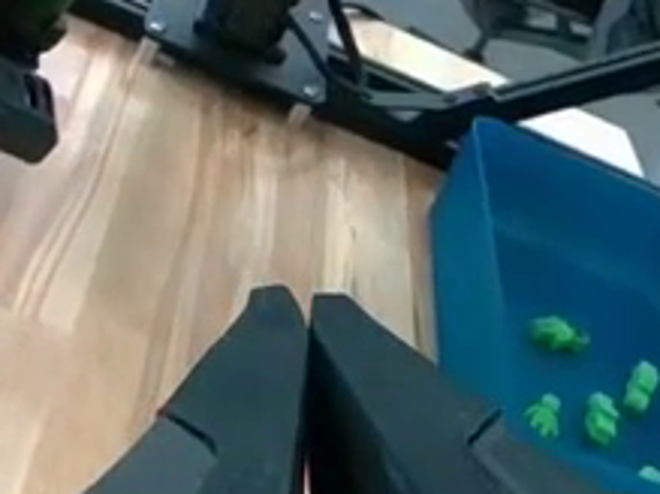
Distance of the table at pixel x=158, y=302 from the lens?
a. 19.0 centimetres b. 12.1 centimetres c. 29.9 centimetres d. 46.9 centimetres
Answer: d
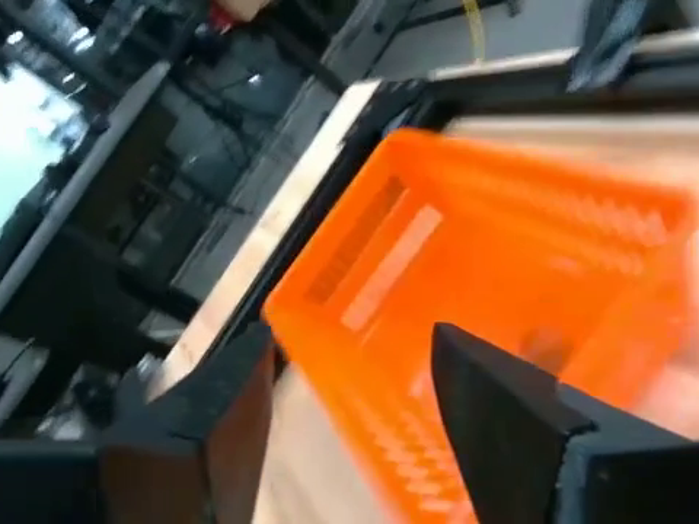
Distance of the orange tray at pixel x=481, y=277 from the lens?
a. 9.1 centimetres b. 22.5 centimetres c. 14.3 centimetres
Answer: b
